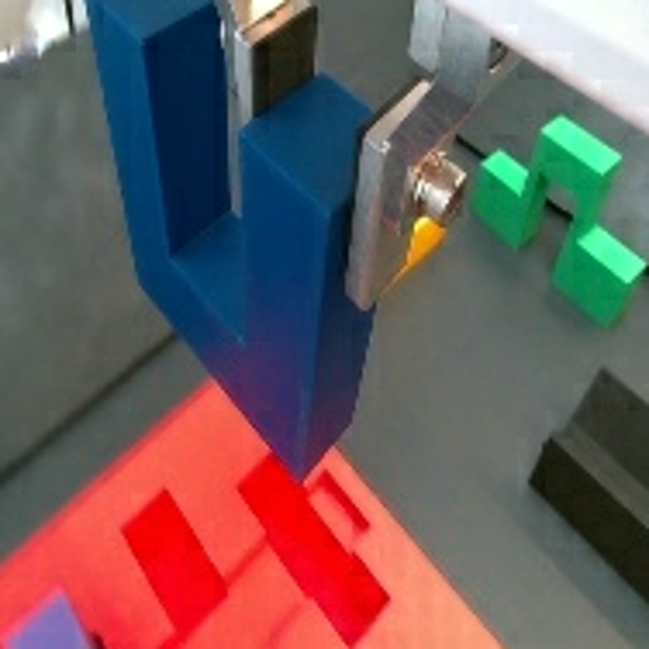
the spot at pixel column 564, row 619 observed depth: 36.8 centimetres
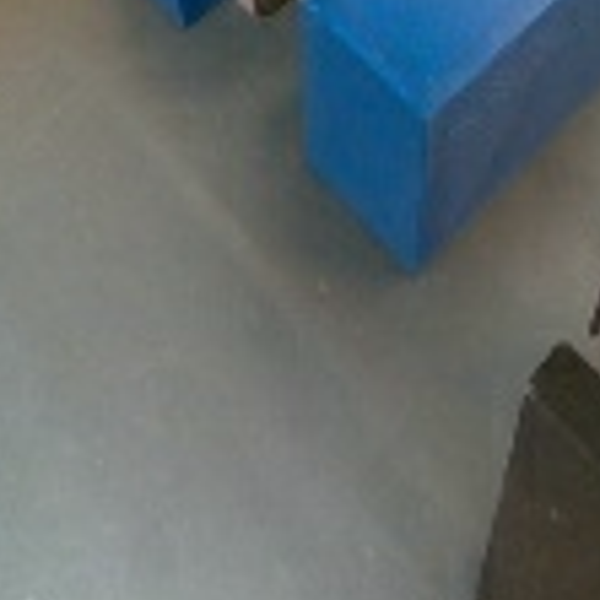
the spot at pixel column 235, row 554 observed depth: 13.0 centimetres
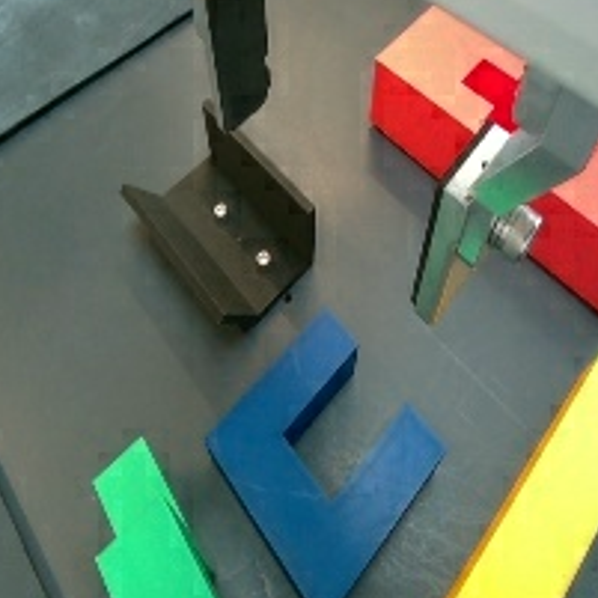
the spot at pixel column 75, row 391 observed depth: 31.7 centimetres
